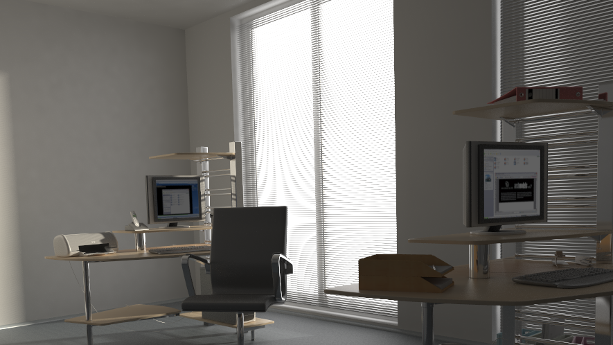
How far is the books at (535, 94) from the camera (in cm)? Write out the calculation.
Opposite edges: (489, 102), (582, 98)
Actual size ≈ 43.8 cm
Size in the image = sqrt((582 - 489)^2 + (102 - 98)^2) = 93 px
Focal length ≈ 610 px
Depth = focal length * actual size / size in the image = 610 * 43.8 / 93 = 287.3 cm
